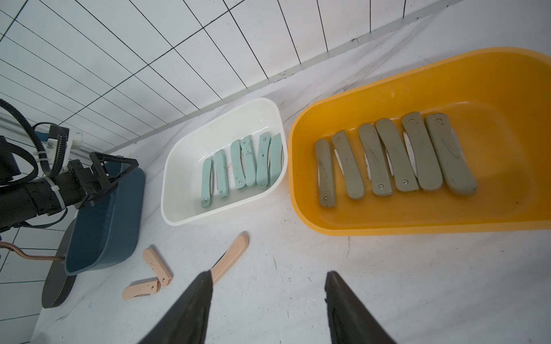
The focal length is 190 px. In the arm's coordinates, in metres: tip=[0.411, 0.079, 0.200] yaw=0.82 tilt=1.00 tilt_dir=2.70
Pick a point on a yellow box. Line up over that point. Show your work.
Yellow box: pixel (488, 87)
Spot straight below the gripper: (333, 279)
Gap right in the image ≈ 0.196 m
Gap up in the image ≈ 0.175 m
Image right, in the arm's axes = (cos(yaw), sin(yaw)) = (cos(0.82), sin(0.82)) = (0.682, 0.731)
Image up, in the arm's axes = (-sin(yaw), cos(yaw)) = (-0.731, 0.682)
Move = gap right * image right + gap up * image up = 0.196 * (0.682, 0.731) + 0.175 * (-0.731, 0.682) = (0.006, 0.263) m
New position = tip + move = (0.411, 0.079) + (0.006, 0.263) = (0.417, 0.342) m
Distance to move = sqrt(0.006^2 + 0.263^2) = 0.263 m
Lined up already (within 0.02 m)? 0.263 >= 0.02, so no
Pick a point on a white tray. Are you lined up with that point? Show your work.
White tray: pixel (255, 118)
Spot straight below the gripper: (333, 279)
Gap right in the image ≈ -0.096 m
Gap up in the image ≈ 0.240 m
Image right, in the arm's axes = (cos(yaw), sin(yaw)) = (cos(0.82), sin(0.82)) = (0.682, 0.731)
Image up, in the arm's axes = (-sin(yaw), cos(yaw)) = (-0.731, 0.682)
Move = gap right * image right + gap up * image up = -0.096 * (0.682, 0.731) + 0.240 * (-0.731, 0.682) = (-0.241, 0.094) m
New position = tip + move = (0.411, 0.079) + (-0.241, 0.094) = (0.170, 0.173) m
Distance to move = sqrt((-0.241)^2 + 0.094^2) = 0.259 m
Lined up (within 0.02 m)? 0.259 >= 0.02, so no
